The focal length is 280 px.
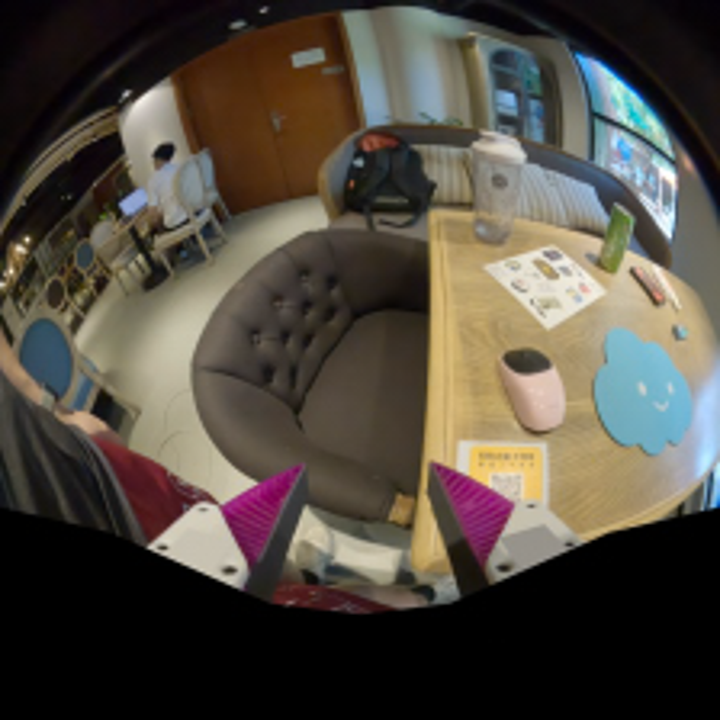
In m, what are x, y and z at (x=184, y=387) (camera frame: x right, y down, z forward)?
(-0.935, 0.149, 1.283)

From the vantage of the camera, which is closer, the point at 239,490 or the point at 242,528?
the point at 242,528

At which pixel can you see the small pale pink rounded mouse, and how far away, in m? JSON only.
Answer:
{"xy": [531, 390], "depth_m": 0.245}

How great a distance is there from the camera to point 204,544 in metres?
0.07

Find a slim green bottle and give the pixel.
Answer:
(615,239)

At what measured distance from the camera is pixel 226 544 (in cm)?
7.1

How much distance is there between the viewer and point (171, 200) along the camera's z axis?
160.7 centimetres

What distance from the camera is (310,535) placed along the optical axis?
80.3 cm

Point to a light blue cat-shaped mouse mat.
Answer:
[641,390]

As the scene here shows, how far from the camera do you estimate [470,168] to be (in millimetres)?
1005

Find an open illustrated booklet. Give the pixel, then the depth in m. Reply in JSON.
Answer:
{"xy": [544, 284], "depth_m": 0.372}

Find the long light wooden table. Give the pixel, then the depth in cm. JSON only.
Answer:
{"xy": [483, 361], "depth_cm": 31.0}

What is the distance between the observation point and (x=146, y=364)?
144.6 cm

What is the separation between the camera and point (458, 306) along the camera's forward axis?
36.7 centimetres

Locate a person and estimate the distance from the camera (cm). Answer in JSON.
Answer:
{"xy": [165, 188], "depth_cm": 150.4}

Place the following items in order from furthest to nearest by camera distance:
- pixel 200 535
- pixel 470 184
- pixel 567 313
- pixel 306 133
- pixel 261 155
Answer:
pixel 261 155 > pixel 306 133 > pixel 470 184 > pixel 567 313 > pixel 200 535

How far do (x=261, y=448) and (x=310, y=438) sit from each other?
0.695ft

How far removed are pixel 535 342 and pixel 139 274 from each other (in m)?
3.71

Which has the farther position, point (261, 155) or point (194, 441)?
point (261, 155)

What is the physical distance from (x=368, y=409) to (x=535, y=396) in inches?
15.57

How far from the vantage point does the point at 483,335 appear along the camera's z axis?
1.089 ft

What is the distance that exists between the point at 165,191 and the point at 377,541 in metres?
2.66

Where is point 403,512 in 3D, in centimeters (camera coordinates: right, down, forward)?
(5.4, 19.5, 31.7)
